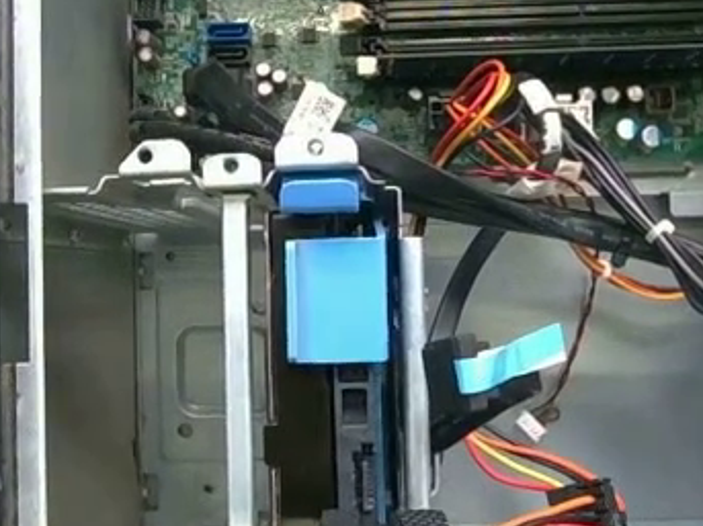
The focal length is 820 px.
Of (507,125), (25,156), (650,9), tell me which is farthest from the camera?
(650,9)

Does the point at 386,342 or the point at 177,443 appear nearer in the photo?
the point at 386,342

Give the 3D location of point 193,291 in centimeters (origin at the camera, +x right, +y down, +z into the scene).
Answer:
(-6.3, 1.1, 32.5)

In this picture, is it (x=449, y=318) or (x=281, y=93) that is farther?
(x=281, y=93)

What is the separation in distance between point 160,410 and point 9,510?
16.5 centimetres

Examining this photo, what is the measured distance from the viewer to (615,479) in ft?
1.076

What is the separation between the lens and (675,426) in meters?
0.328

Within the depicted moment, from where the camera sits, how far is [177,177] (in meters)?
0.177

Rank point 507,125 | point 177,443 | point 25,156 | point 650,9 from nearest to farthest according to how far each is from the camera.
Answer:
point 25,156, point 507,125, point 650,9, point 177,443

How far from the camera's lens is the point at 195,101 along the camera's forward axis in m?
0.279

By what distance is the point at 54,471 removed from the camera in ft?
0.729

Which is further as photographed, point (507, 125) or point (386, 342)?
point (507, 125)

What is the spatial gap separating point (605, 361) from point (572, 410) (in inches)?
0.92

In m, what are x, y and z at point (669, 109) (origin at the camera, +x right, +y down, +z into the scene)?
(0.118, -0.058, 0.305)

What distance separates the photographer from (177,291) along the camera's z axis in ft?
1.065

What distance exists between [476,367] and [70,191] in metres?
0.093

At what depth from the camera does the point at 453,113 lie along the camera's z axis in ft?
0.899

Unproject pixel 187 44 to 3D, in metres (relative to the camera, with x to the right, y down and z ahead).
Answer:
(-0.064, -0.085, 0.311)

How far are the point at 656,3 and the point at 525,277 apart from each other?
115mm

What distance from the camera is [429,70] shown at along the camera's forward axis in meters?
0.293

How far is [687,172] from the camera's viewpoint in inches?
12.61

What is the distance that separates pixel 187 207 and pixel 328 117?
1.93 inches

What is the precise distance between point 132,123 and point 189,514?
15.4 centimetres
